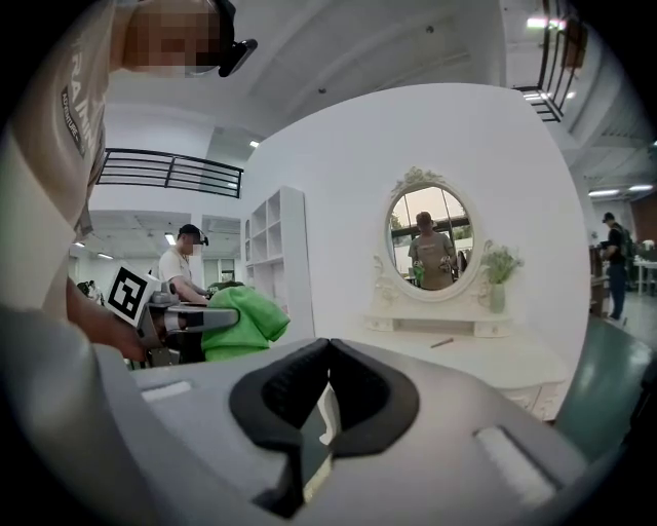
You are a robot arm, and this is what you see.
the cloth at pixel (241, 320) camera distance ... 21.3 cm
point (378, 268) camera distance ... 92.7 cm
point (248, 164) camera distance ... 273.3 cm
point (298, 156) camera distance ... 156.0 cm
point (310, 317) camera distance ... 136.5 cm
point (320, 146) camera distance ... 131.3 cm
